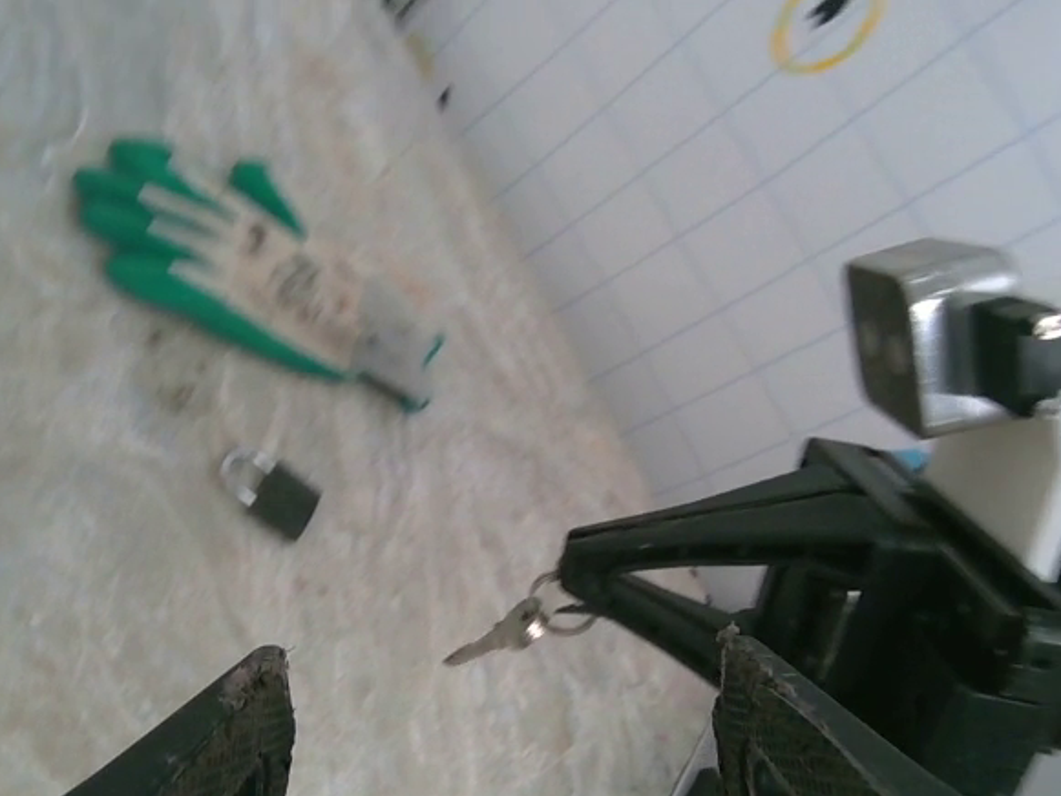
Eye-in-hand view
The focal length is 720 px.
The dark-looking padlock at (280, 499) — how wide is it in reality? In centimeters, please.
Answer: Approximately 2.8 centimeters
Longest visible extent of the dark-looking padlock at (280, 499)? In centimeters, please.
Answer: Approximately 5.1 centimeters
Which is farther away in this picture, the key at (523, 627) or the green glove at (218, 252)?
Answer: The green glove
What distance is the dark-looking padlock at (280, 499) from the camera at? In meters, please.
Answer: Approximately 0.349 meters
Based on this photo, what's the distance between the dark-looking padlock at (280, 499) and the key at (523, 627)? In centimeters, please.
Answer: Approximately 18.1 centimeters
